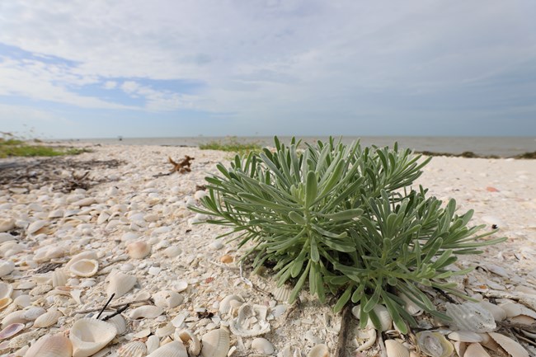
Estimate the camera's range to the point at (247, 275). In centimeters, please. 49.6
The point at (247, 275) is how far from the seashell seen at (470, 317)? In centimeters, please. 26.8
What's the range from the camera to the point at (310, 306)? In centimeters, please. 43.5
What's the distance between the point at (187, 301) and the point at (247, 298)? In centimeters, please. 7.6
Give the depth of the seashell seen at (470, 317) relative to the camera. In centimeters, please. 39.1
